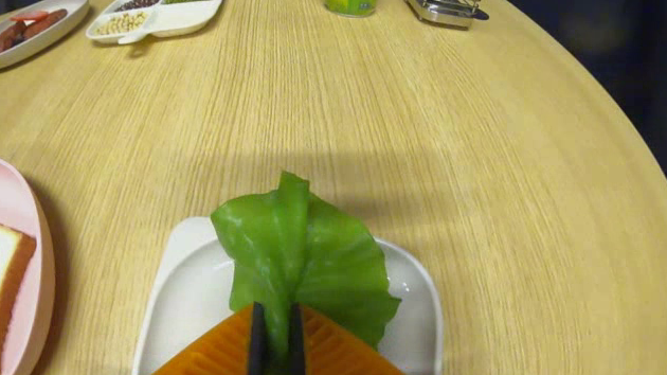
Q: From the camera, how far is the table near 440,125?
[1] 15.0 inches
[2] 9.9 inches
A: 2
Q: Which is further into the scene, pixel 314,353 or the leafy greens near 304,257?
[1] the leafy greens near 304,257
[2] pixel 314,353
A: 1
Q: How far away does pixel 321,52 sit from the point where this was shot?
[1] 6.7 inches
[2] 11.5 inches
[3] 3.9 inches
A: 2
